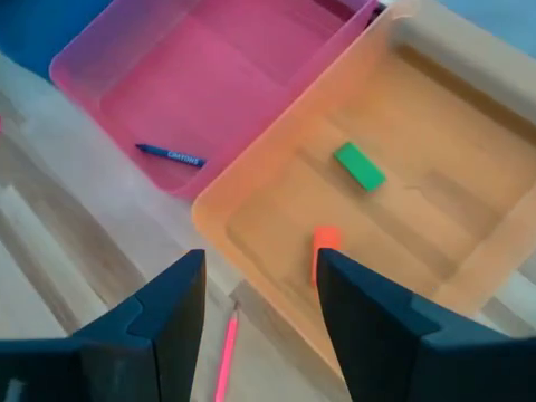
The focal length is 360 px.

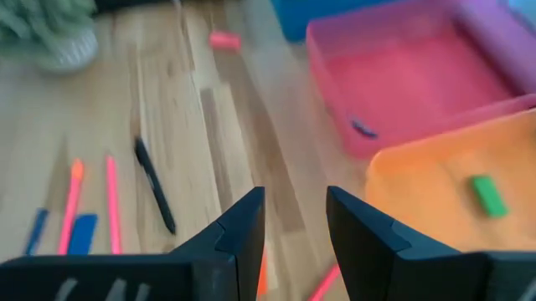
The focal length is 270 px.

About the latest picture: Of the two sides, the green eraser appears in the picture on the right.
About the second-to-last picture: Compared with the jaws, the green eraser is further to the right in the image.
